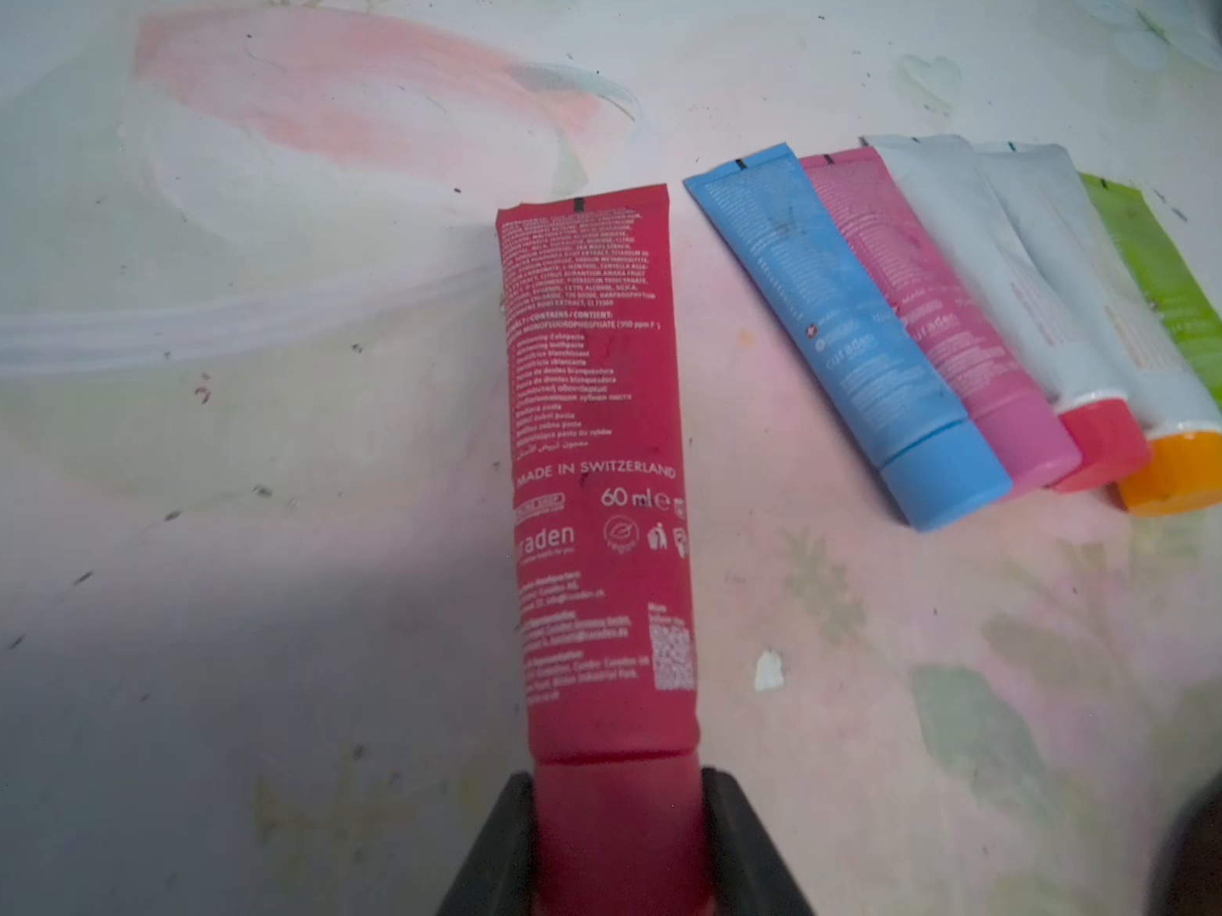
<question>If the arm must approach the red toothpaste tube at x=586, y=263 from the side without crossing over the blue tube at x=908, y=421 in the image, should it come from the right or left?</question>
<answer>left</answer>
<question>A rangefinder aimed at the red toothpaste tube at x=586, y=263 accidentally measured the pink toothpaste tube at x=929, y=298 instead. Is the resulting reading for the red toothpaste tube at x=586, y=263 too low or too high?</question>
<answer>too high</answer>
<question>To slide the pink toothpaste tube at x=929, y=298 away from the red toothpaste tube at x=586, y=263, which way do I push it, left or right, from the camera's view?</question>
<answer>right</answer>
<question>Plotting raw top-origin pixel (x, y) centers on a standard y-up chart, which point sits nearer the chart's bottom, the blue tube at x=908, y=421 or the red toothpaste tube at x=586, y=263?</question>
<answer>the red toothpaste tube</answer>
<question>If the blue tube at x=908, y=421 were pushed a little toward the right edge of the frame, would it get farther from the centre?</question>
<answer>yes</answer>
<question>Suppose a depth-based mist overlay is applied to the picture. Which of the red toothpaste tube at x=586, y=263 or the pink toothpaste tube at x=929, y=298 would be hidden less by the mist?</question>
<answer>the red toothpaste tube</answer>
